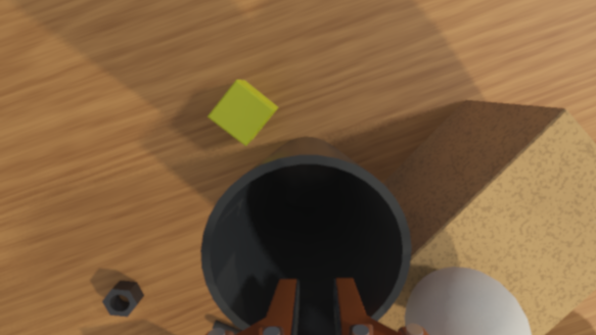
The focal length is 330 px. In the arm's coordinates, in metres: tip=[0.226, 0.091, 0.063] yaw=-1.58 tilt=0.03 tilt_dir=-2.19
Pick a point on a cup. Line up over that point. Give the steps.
Cup: pixel (305, 239)
Where the gripper would land: (311, 203)
Error right in the picture ≈ -0.004 m
Error up in the picture ≈ -0.006 m
Picture right, in the arm's axes = (cos(yaw), sin(yaw)) = (cos(-1.58), sin(-1.58)) = (-0.009, -1.000)
Picture up, in the arm's axes = (-sin(yaw), cos(yaw)) = (1.000, -0.009)
Move = error right × picture right + error up × picture up = -0.004 × (-0.009, -1.000) + (-0.006) × (1.000, -0.009) = (-0.006, 0.004) m
New position = tip + move = (0.226, 0.091) + (-0.006, 0.004) = (0.220, 0.095) m
Length of the move = √((-0.006)² + 0.004²) = 0.007 m
Lined up before moving (within 0.02 m)? 0.007 < 0.02, so yes
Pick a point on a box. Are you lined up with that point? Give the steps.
Box: pixel (513, 211)
Where the gripper would land: (311, 203)
Error right in the picture ≈ 0.084 m
Error up in the picture ≈ 0.025 m, ignoring height (the point only appears below the landing spot because of the viewpoint)
Picture right, in the arm's axes = (cos(yaw), sin(yaw)) = (cos(-1.58), sin(-1.58)) = (-0.009, -1.000)
Picture up, in the arm's axes = (-sin(yaw), cos(yaw)) = (1.000, -0.009)
Move = error right × picture right + error up × picture up = 0.084 × (-0.009, -1.000) + 0.025 × (1.000, -0.009) = (0.024, -0.084) m
New position = tip + move = (0.226, 0.091) + (0.024, -0.084) = (0.250, 0.007) m
Length of the move = √(0.024² + (-0.084)²) = 0.087 m
Lined up (within 0.02 m)? 0.087 ≥ 0.02, so no
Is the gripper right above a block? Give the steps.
Block: pixel (242, 111)
Where the gripper would land: (311, 203)
Error right in the picture ≈ -0.038 m
Error up in the picture ≈ 0.062 m
Picture right, in the arm's axes = (cos(yaw), sin(yaw)) = (cos(-1.58), sin(-1.58)) = (-0.009, -1.000)
Picture up, in the arm's axes = (-sin(yaw), cos(yaw)) = (1.000, -0.009)
Move = error right × picture right + error up × picture up = -0.038 × (-0.009, -1.000) + 0.062 × (1.000, -0.009) = (0.062, 0.037) m
New position = tip + move = (0.226, 0.091) + (0.062, 0.037) = (0.288, 0.128) m
Length of the move = √(0.062² + 0.037²) = 0.072 m
Lined up (within 0.02 m)? 0.072 ≥ 0.02, so no
